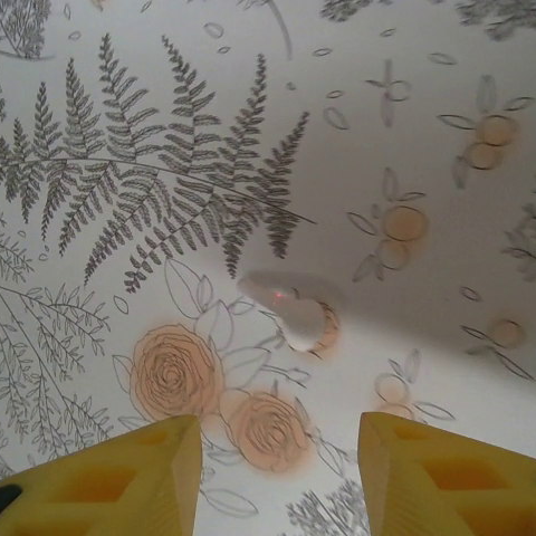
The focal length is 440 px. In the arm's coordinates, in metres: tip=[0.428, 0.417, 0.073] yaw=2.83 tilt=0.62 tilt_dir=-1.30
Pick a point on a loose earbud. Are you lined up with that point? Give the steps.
Loose earbud: pixel (293, 307)
Where the gripper would land, going straight down: (337, 387)
Gap right in the image ≈ -0.015 m
Gap up in the image ≈ 0.026 m
Image right, in the arm's axes = (cos(yaw), sin(yaw)) = (cos(2.83), sin(2.83)) = (-0.952, 0.307)
Image up, in the arm's axes = (-sin(yaw), cos(yaw)) = (-0.307, -0.952)
Move = gap right × image right + gap up × image up = -0.015 × (-0.952, 0.307) + 0.026 × (-0.307, -0.952) = (0.006, -0.029) m
New position = tip + move = (0.428, 0.417) + (0.006, -0.029) = (0.434, 0.388) m
Distance to move = √(0.006² + (-0.029)²) = 0.030 m
Lined up (within 0.02 m)? 0.030 ≥ 0.02, so no
